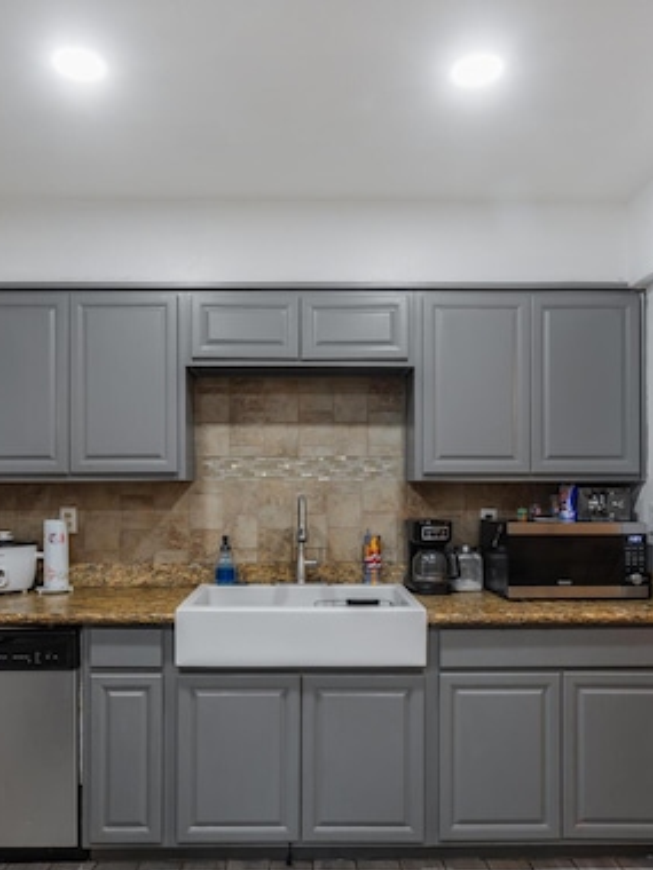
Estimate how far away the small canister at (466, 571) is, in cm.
302.5
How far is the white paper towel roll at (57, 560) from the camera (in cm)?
293.2
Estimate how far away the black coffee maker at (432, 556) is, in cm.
291.8
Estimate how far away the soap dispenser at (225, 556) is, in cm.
305.5
